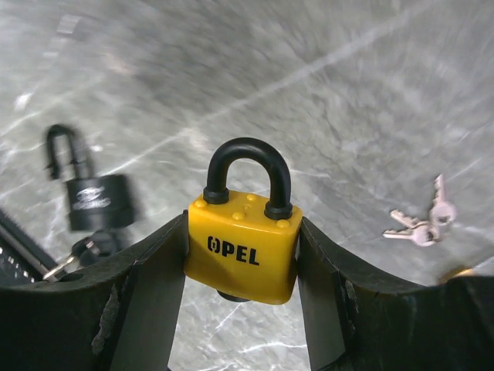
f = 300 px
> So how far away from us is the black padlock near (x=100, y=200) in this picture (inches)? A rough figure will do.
About 11 inches.
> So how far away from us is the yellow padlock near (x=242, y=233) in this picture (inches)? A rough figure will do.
About 5 inches.
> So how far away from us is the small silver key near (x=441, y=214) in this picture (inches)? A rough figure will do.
About 9 inches.
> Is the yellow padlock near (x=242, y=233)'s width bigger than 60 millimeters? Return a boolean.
false
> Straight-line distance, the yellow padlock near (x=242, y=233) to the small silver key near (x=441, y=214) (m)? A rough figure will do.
Roughly 0.20 meters in a straight line.
